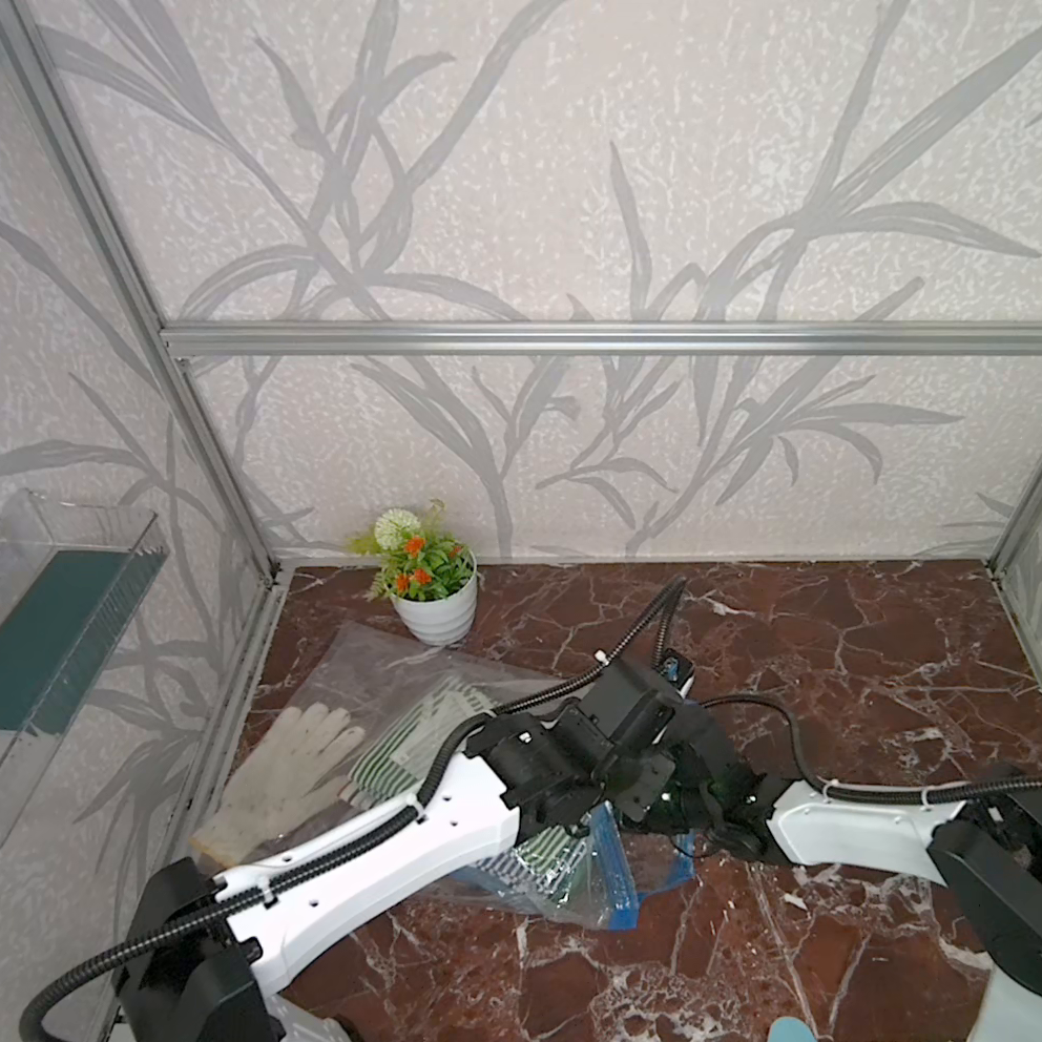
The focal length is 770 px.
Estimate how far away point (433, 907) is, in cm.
88.9
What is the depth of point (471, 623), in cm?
114.2
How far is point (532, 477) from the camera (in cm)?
115.3
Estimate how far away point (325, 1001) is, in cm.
82.5
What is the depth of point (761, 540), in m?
1.249
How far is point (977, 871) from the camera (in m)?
0.481
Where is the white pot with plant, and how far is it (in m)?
(428, 574), 1.004 m
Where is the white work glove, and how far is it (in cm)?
(304, 744), 101.6 cm
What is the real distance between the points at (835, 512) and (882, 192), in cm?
46.6
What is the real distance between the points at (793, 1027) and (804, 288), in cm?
84.2
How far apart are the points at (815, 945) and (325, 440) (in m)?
0.919
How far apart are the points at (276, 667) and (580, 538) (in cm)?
49.4
